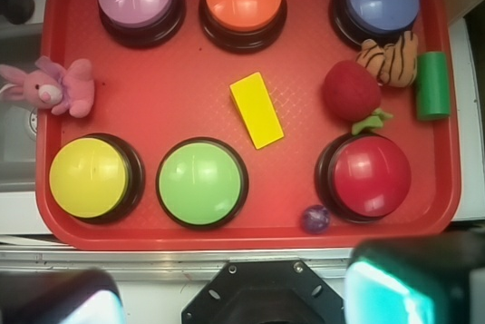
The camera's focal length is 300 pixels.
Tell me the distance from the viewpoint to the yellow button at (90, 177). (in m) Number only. 0.257
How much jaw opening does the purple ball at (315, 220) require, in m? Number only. 0.026
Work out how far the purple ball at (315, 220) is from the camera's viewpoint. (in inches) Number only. 10.6
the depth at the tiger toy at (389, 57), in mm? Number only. 262
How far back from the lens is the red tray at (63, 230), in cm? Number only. 27.7
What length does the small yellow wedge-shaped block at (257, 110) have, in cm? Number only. 6.4
